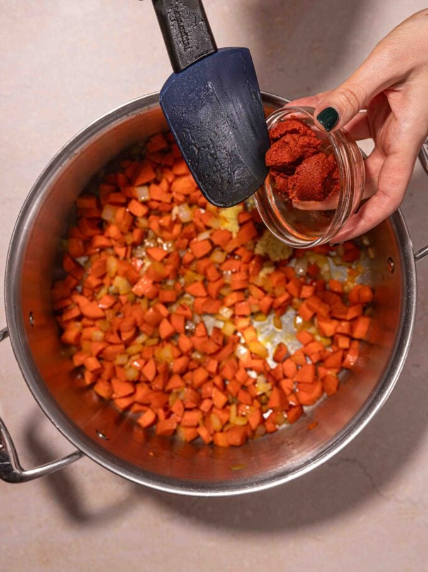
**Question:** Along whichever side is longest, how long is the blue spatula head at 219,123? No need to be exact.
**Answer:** 8cm

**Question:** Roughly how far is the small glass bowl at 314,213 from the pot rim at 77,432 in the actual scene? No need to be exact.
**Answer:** 19cm

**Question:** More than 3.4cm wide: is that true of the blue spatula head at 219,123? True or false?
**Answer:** true

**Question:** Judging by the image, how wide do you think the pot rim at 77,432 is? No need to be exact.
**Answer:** 24cm

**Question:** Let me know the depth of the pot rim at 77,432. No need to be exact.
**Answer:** 48cm

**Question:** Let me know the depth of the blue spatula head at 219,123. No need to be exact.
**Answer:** 43cm

